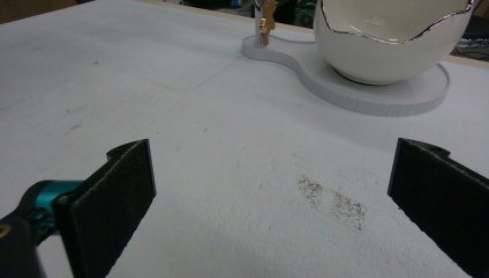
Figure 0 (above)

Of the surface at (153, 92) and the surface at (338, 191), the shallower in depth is the surface at (338, 191).
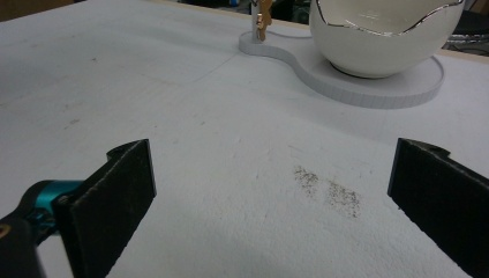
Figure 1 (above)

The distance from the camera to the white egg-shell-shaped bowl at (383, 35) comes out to 21.4 cm.
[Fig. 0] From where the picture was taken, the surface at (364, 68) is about 23.8 cm away.
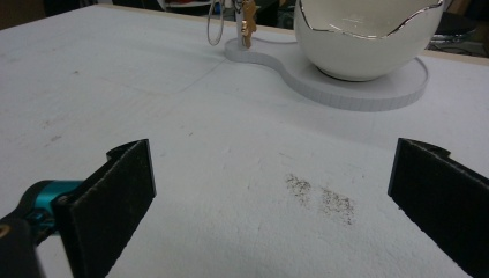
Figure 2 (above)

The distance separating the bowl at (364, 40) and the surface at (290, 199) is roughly 15.1 cm.
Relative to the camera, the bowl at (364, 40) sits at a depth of 21.6 cm.
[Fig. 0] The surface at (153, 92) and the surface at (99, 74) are 9.2 cm apart.
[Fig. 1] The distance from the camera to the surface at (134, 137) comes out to 22.5 cm.
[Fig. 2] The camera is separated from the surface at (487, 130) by 22.6 cm.
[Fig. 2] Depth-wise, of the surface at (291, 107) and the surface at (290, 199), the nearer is the surface at (290, 199).
